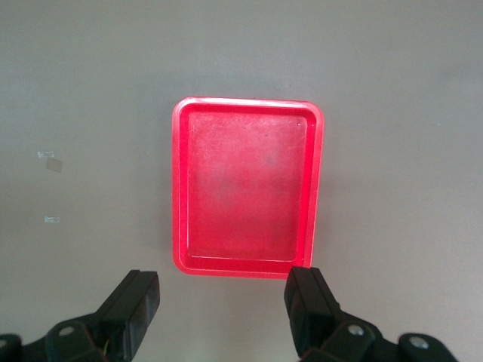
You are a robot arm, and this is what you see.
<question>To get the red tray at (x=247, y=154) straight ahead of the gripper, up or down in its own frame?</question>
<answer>up</answer>
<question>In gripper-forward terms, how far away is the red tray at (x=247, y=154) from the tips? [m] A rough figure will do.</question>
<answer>0.39m</answer>
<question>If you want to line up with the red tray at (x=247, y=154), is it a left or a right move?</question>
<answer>right</answer>
